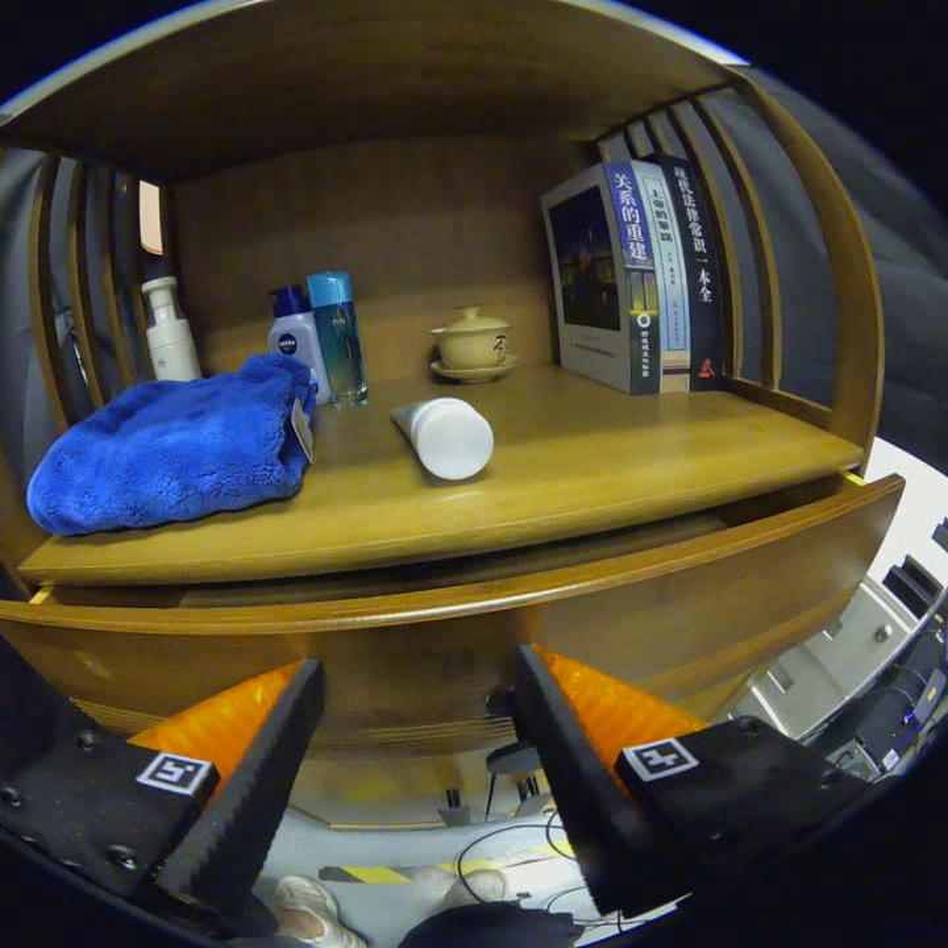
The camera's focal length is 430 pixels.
The white bottle near <169, 327> or the blue towel, which one's closer?
1: the white bottle
2: the blue towel
Answer:
2
0.69 in of clearance, enough for the white cylinder near <449, 432>?
1: Yes
2: No
Answer:
2
Where along the depth axis is the white cylinder near <449, 432>, counting from the camera?
1: 4.6 in
2: 8.3 in
3: 14.9 in
Answer:
2
